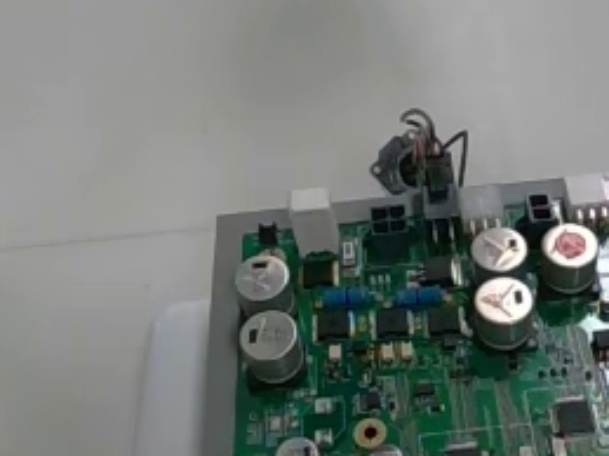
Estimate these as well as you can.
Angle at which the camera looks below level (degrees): 48 deg
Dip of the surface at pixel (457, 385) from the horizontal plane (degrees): 3 deg
